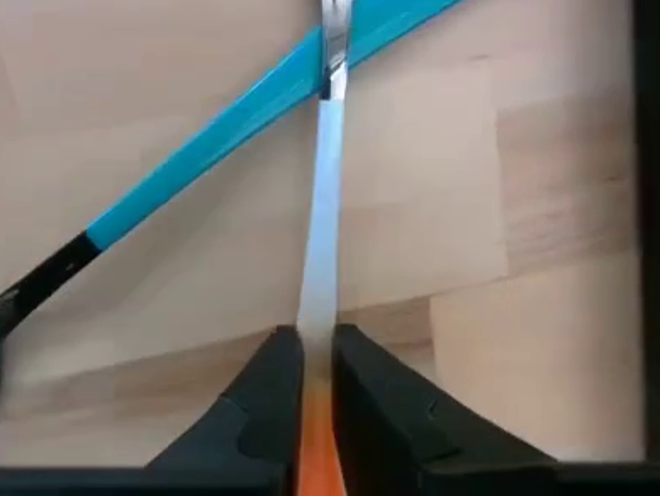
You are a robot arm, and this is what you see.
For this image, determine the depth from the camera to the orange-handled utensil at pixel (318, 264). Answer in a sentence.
The photo places the orange-handled utensil at pixel (318, 264) at a depth of 10.7cm.
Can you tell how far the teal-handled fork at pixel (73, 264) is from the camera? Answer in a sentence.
The estimated depth of the teal-handled fork at pixel (73, 264) from the camera is 9.5cm.
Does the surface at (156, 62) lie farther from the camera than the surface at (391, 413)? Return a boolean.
True
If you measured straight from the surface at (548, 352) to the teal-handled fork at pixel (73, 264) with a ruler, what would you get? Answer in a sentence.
The actual distance between the surface at (548, 352) and the teal-handled fork at pixel (73, 264) is close to 9.8cm.
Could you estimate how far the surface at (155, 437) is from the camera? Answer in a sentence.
The surface at (155, 437) appears at a camera distance of 10.5cm.
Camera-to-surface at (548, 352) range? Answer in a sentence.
The camera is separated from the surface at (548, 352) by 12.3cm.
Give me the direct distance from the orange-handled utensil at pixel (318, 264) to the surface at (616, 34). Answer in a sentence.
A string stretched from the orange-handled utensil at pixel (318, 264) to the surface at (616, 34) would measure 7.3cm.
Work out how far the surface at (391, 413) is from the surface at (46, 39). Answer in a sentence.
As the crow flies, the surface at (391, 413) to the surface at (46, 39) is 8.1cm.
